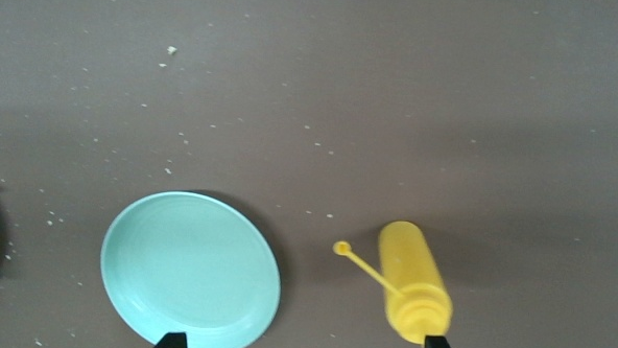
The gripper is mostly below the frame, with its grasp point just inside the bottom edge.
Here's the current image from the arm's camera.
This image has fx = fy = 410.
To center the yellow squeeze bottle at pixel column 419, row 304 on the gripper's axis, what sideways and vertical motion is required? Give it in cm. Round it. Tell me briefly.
Move 7 centimetres right and 3 centimetres down.
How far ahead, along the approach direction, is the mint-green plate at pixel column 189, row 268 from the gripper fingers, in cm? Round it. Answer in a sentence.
The mint-green plate at pixel column 189, row 268 lies ahead of the gripper tips, along the gripper axis, by 29 centimetres.
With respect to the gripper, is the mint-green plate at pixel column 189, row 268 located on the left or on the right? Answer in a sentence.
The side of the gripper that the mint-green plate at pixel column 189, row 268 is on is the left.
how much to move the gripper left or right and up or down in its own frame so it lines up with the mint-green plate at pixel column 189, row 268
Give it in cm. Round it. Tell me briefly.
Shift 15 centimetres left and 5 centimetres down.
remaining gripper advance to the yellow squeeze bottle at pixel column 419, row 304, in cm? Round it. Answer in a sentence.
Counting only the direction the gripper points, the yellow squeeze bottle at pixel column 419, row 304 is ahead of the jaw tips by 12 centimetres.
